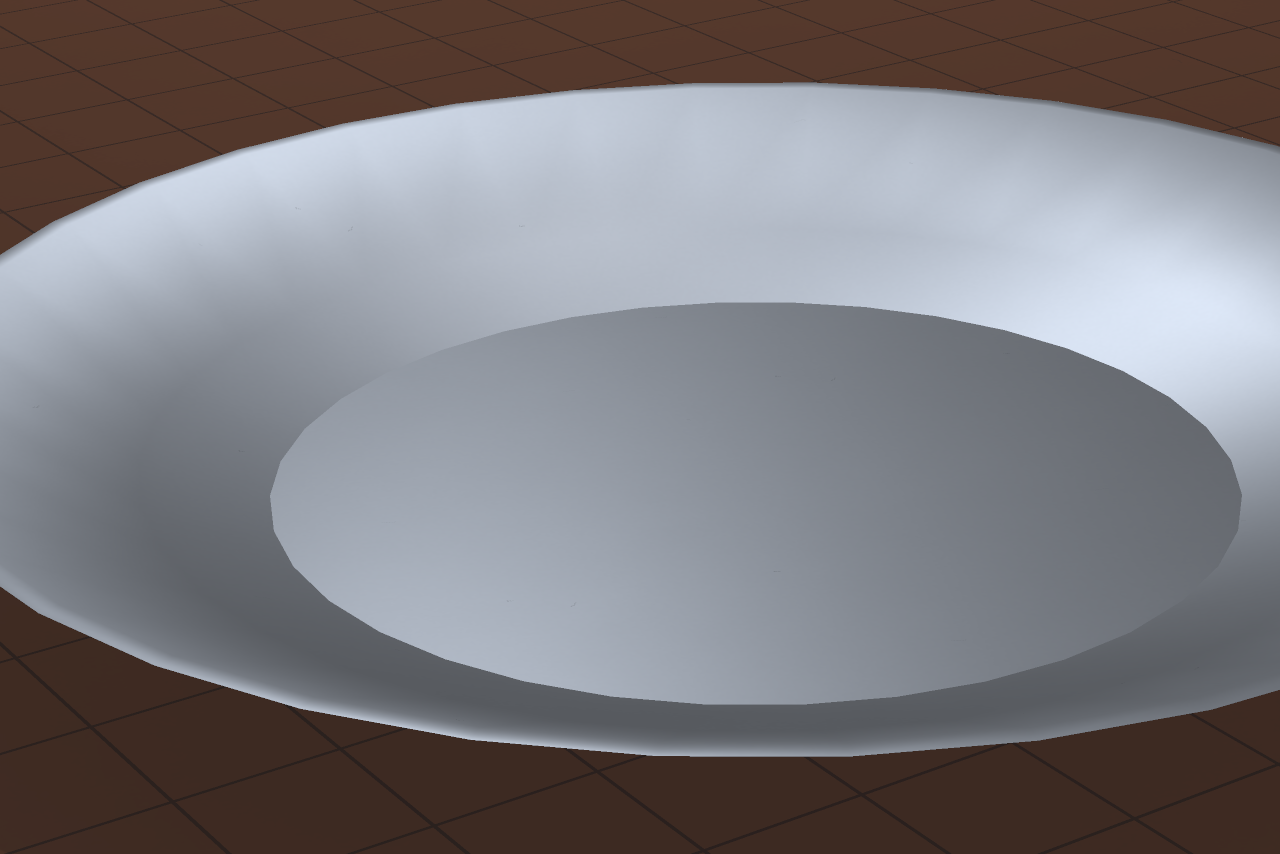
estimated depth of the spot at (213, 356) (centimeters) = 51.0
point-to-point distance the plate at (670, 419)–the spot at (991, 333) (centimeters) = 5.9
closer to viewer the spot at (815, 362) vs the spot at (915, 67) = spot at (815, 362)
the spot at (112, 327) / the spot at (843, 196) distance (centimeters) = 12.7
distance from camera to the plate at (670, 419) (centimeters) = 50.1
depth reading for the spot at (991, 333) (centimeters) = 53.1
distance the spot at (213, 356) to the spot at (815, 362) (centimeters) = 9.1
